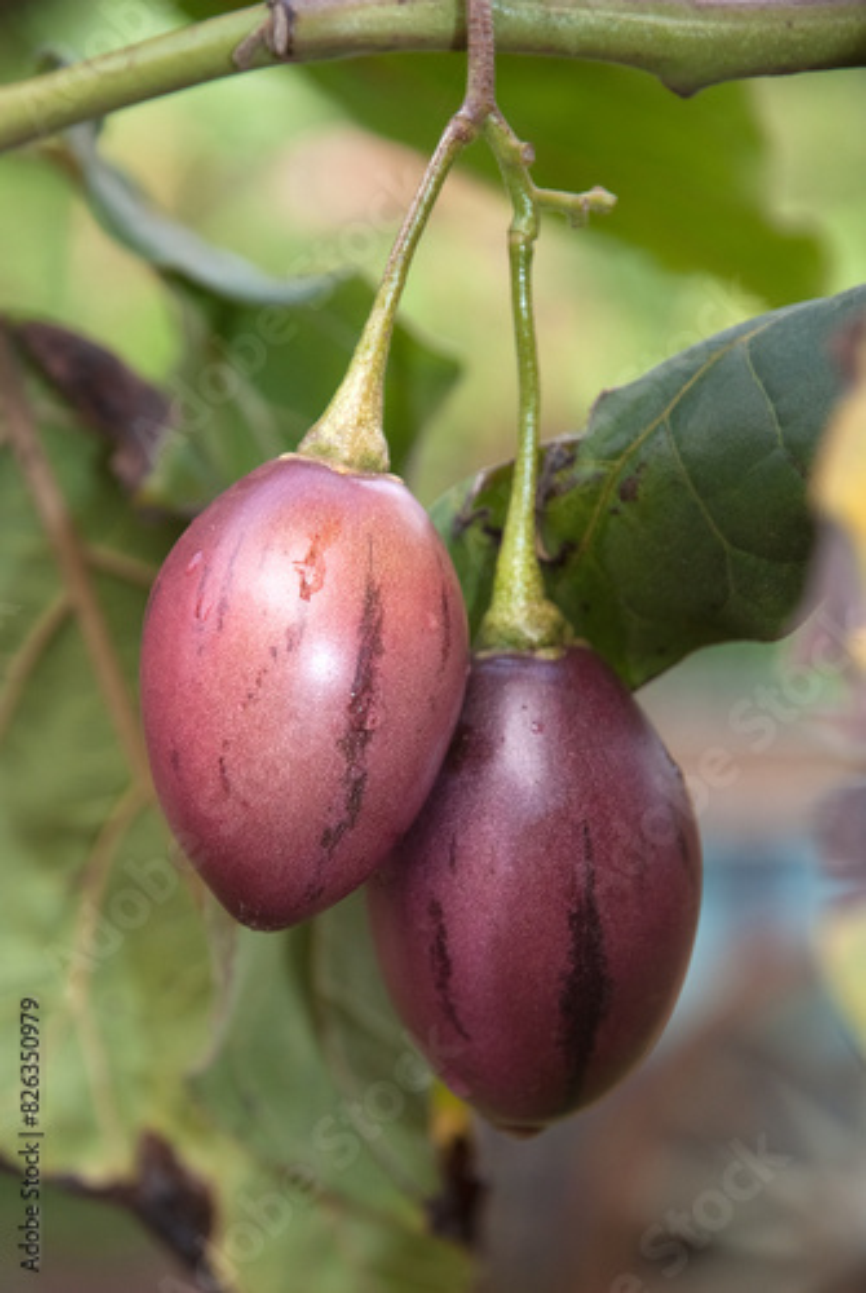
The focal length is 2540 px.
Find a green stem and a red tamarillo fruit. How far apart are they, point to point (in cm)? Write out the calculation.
Green stem: at (515, 554), depth ≈ 33.1 cm
Red tamarillo fruit: at (544, 890), depth ≈ 31.1 cm
Difference across the image ≈ 4.2 cm
Depth difference = 33.1 - 31.1 = 2.0 cm
Straight-line distance = √(difference across the image² + depth difference²) = √(4.2² + 2.0²) = 4.7 cm
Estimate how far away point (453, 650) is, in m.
0.301
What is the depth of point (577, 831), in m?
0.312
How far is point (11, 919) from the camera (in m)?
0.454
